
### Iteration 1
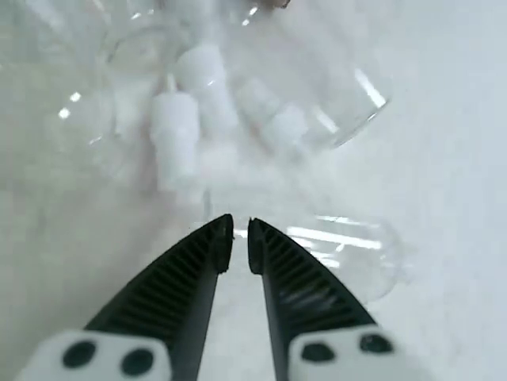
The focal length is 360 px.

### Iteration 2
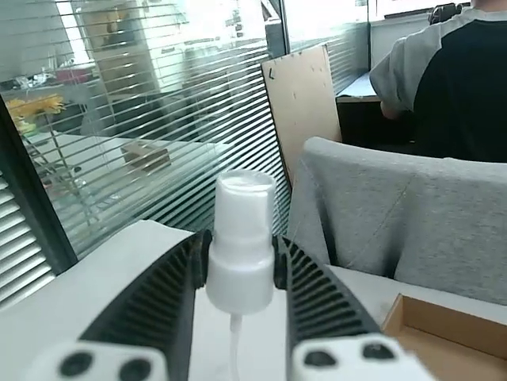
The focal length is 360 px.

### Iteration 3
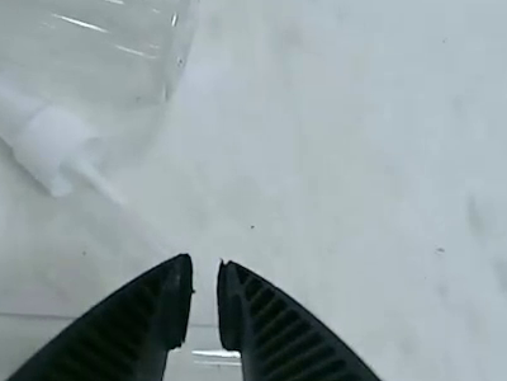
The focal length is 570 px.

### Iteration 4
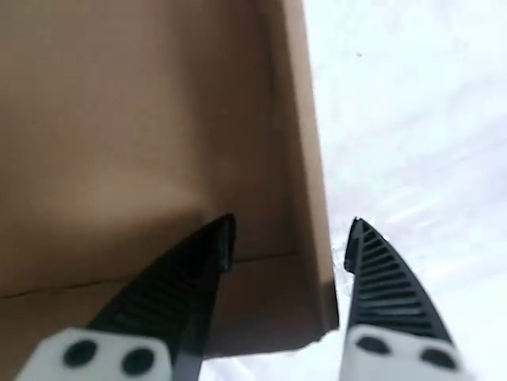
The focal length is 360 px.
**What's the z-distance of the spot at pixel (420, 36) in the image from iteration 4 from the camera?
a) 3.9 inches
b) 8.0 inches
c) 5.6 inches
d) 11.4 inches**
c

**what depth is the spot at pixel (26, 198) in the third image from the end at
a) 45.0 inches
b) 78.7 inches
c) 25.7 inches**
c


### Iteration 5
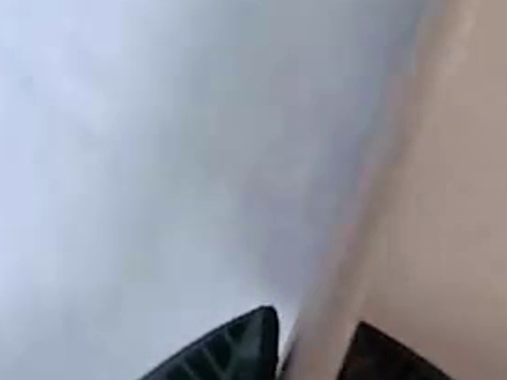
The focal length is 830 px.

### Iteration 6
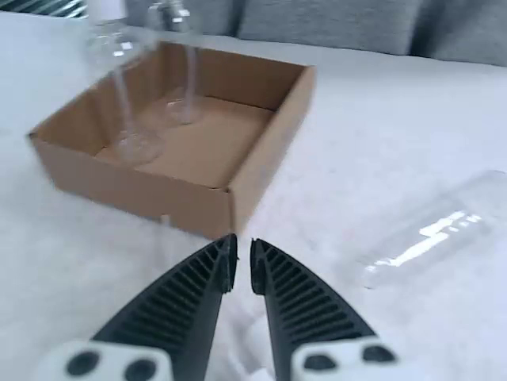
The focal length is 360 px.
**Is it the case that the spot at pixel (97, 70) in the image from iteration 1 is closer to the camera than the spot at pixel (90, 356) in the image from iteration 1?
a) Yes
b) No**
b

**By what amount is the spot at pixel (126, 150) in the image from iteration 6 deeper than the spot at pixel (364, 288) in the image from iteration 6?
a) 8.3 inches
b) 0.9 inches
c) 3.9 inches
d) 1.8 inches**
c

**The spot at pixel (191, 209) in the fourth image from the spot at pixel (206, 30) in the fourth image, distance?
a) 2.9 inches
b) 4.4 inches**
a

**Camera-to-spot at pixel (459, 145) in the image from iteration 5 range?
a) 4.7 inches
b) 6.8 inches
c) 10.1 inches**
b

